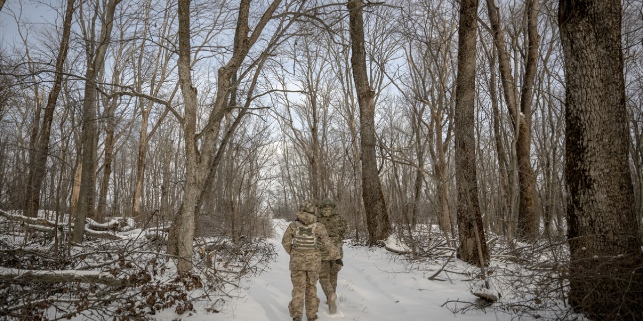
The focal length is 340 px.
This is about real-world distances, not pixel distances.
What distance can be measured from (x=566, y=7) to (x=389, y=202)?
496 inches

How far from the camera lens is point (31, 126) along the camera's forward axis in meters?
19.0

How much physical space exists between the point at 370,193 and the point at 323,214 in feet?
20.2

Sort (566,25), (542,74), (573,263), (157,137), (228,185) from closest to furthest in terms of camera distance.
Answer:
(573,263)
(566,25)
(542,74)
(228,185)
(157,137)

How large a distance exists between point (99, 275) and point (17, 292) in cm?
82

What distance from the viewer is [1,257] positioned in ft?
14.3

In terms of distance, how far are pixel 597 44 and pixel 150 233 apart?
11054 mm

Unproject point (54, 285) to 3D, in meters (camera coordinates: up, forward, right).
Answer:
(-1.70, 4.66, -3.63)

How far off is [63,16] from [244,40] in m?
7.40

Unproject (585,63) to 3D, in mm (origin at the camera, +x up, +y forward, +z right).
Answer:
(1155, 4094, 3152)

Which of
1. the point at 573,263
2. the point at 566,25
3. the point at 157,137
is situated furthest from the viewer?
the point at 157,137

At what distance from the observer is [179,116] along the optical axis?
20.9 feet

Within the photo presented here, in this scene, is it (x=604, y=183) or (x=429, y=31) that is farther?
(x=429, y=31)

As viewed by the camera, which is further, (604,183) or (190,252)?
(190,252)

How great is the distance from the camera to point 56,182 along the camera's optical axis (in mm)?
17000

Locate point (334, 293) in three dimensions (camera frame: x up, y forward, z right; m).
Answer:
(-2.12, 5.46, 0.21)

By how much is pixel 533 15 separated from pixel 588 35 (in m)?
8.52

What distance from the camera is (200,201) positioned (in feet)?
29.8

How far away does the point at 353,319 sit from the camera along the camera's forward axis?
16.3ft

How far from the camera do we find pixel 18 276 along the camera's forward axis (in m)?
3.76

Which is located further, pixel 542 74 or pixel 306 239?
pixel 542 74

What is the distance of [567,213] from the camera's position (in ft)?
14.1

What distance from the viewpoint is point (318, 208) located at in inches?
248
